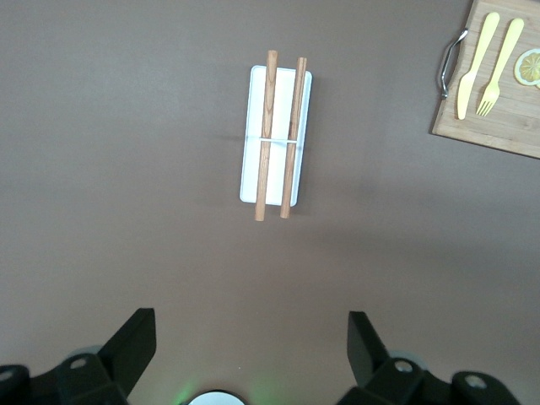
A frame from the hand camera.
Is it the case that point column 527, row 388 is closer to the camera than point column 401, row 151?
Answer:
no
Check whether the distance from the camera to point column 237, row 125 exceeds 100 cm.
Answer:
no
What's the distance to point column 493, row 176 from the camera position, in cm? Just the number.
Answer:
61.8
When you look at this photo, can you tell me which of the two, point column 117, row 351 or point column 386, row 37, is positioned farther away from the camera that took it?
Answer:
point column 386, row 37
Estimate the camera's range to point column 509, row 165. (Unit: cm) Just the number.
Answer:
61.4
